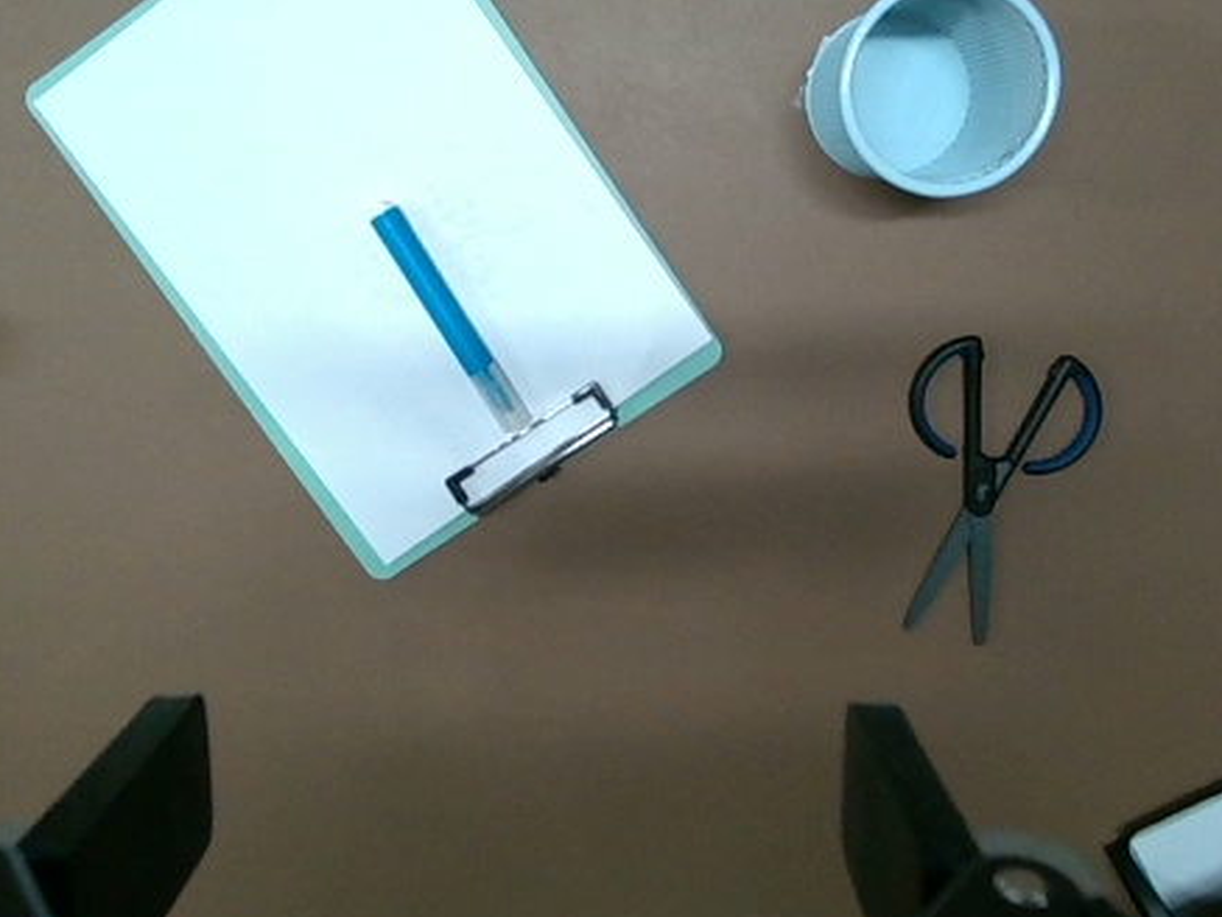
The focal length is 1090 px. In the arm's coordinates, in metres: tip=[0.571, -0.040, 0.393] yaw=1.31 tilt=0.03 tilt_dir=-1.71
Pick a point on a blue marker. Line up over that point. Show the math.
Blue marker: pixel (443, 314)
Going straight down, the gripper lands at: (601, 363)
Gap right in the picture ≈ -0.078 m
Gap up in the picture ≈ 0.028 m
Picture right, in the arm's axes = (cos(yaw), sin(yaw)) = (cos(1.31), sin(1.31)) = (0.258, 0.966)
Picture up, in the arm's axes = (-sin(yaw), cos(yaw)) = (-0.966, 0.258)
Move = gap right · picture right + gap up · picture up = -0.078 · (0.258, 0.966) + 0.028 · (-0.966, 0.258) = (-0.047, -0.068) m
Goal = tip + move = (0.571, -0.040) + (-0.047, -0.068) = (0.524, -0.108) m
Distance to move = √((-0.047)² + (-0.068)²) = 0.083 m
Lined up already (within 0.02 m)? 0.083 ≥ 0.02, so no
